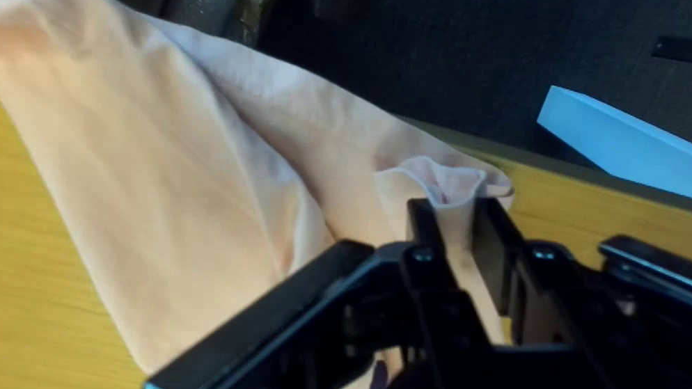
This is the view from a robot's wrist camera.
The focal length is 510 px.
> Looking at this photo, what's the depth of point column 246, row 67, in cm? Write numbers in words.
eighteen centimetres
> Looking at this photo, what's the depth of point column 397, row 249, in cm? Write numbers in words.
thirteen centimetres
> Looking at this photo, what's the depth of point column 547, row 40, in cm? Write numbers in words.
ninety centimetres
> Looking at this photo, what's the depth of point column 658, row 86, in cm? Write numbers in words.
ninety-four centimetres
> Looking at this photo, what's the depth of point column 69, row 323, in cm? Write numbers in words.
twenty-four centimetres
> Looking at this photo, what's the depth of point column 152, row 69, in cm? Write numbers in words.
eighteen centimetres
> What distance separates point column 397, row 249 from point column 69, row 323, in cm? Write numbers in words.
eighteen centimetres
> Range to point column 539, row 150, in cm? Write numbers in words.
ninety-six centimetres
